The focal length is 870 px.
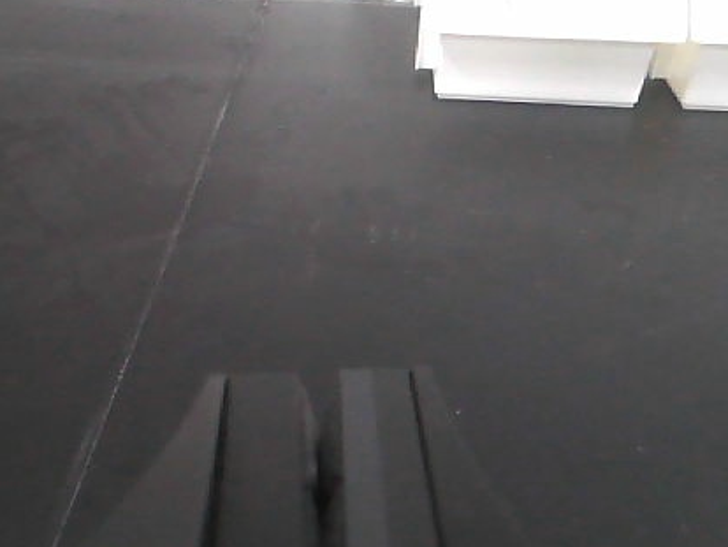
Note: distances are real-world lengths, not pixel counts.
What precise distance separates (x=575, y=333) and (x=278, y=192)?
174 mm

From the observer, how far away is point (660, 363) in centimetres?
36.7

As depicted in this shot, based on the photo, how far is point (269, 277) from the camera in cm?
40.2

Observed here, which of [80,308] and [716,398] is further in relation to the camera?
[80,308]

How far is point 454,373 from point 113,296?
0.154 m

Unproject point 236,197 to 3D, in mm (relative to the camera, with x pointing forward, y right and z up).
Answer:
(458, -67, 40)

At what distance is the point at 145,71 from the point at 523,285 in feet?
1.065

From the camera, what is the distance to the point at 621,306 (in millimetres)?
397

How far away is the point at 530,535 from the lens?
299 millimetres

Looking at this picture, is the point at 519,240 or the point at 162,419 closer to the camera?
the point at 162,419

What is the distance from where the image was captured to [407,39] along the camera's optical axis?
2.164 feet

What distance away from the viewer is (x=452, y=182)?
481 mm

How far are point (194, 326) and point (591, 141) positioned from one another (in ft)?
0.919

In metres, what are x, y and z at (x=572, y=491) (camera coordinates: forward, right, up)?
(0.309, 0.071, -0.074)

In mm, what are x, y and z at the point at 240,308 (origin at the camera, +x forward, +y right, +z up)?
(383, -54, -16)

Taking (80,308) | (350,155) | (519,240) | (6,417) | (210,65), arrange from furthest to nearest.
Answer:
(210,65)
(350,155)
(519,240)
(80,308)
(6,417)

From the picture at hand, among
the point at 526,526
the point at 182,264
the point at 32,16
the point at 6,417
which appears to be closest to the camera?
the point at 526,526

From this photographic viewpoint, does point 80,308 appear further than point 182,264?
No

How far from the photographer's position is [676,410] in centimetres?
34.5

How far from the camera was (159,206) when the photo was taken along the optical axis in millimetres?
448

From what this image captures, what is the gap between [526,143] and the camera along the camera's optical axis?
1.712ft

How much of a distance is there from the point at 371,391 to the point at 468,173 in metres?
0.396

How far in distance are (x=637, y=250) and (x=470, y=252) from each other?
0.082 meters
